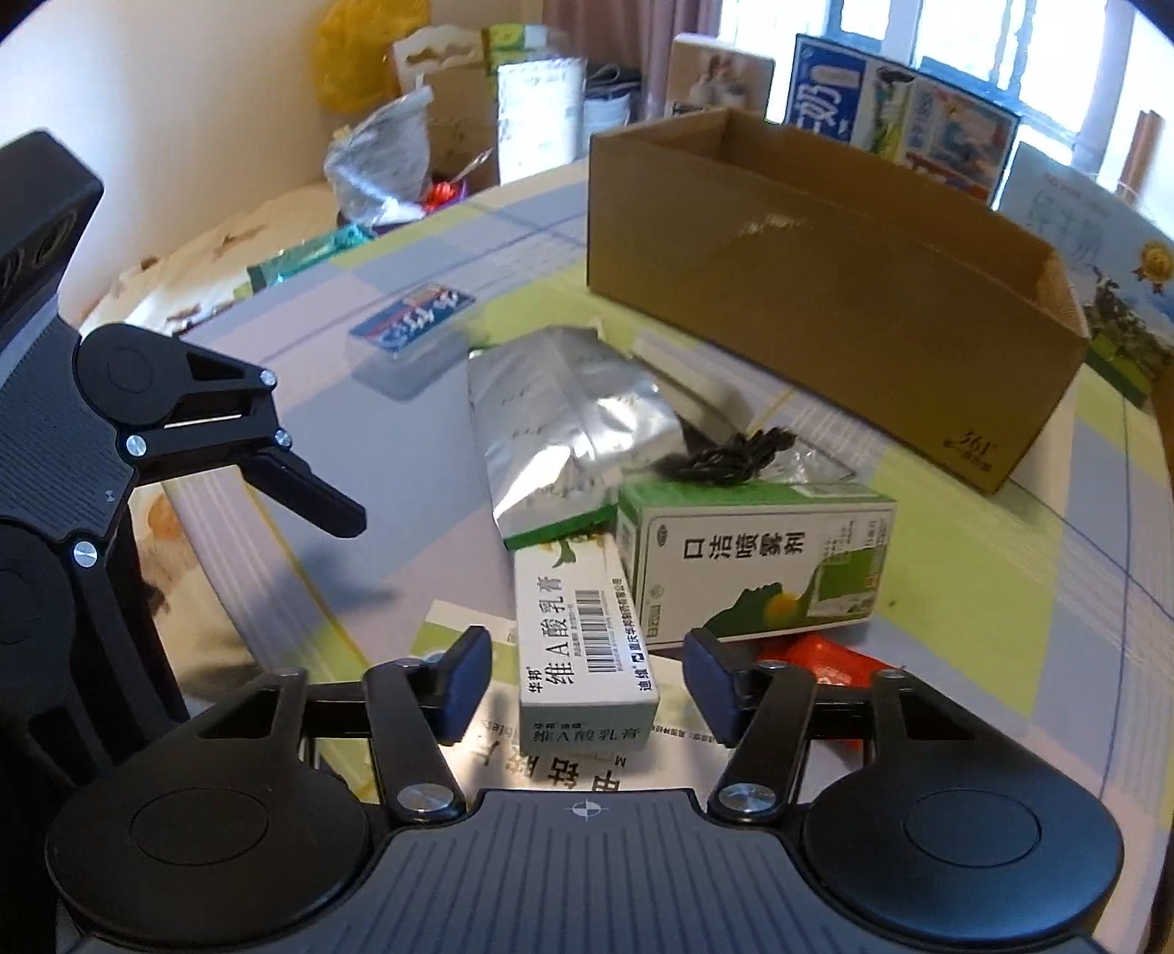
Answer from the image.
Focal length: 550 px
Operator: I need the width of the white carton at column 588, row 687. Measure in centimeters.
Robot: 3.3 centimeters
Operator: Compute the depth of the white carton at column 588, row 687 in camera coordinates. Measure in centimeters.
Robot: 13.0 centimeters
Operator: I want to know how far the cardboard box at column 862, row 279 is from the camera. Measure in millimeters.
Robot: 266 millimeters
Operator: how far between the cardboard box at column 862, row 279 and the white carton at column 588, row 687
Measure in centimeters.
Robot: 27.0 centimeters
